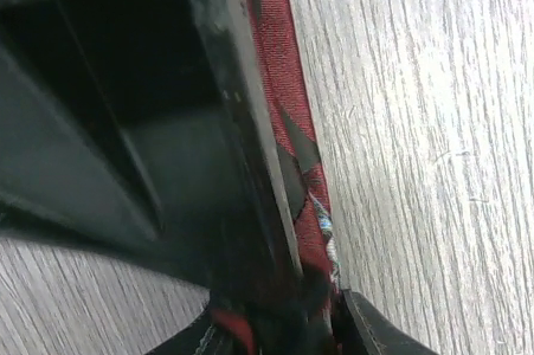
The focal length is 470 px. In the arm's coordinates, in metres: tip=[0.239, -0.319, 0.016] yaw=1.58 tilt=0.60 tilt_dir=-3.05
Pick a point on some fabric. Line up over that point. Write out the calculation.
Fabric: pixel (275, 64)
Spot straight below the gripper: (295, 300)
Gap right in the image ≈ -0.005 m
Gap up in the image ≈ 0.071 m
Image right, in the arm's axes = (cos(yaw), sin(yaw)) = (cos(1.58), sin(1.58)) = (-0.009, 1.000)
Image up, in the arm's axes = (-sin(yaw), cos(yaw)) = (-1.000, -0.009)
Move = gap right × image right + gap up × image up = -0.005 × (-0.009, 1.000) + 0.071 × (-1.000, -0.009) = (-0.071, -0.006) m
Target = tip + move = (0.239, -0.319) + (-0.071, -0.006) = (0.168, -0.325) m
Length of the move = √((-0.071)² + (-0.006)²) = 0.071 m
Lined up before the move (within 0.02 m)? 0.071 ≥ 0.02, so no
